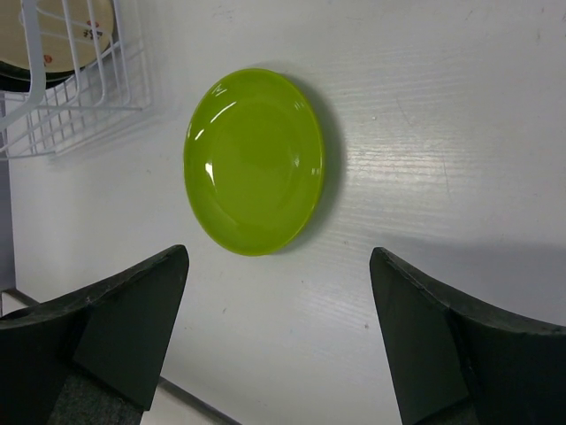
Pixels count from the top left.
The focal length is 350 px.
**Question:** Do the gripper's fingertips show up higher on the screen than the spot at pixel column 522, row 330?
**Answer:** Yes.

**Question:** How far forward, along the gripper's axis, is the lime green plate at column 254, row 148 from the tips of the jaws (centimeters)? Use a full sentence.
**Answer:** The lime green plate at column 254, row 148 lies ahead of the gripper tips, along the gripper axis, by 14.4 centimeters.

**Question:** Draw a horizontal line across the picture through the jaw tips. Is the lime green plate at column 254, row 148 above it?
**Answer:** Yes.

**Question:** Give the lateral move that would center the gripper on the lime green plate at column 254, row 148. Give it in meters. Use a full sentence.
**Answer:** The lateral offset of the lime green plate at column 254, row 148 from the gripper fingertips is 0.026 meters left.

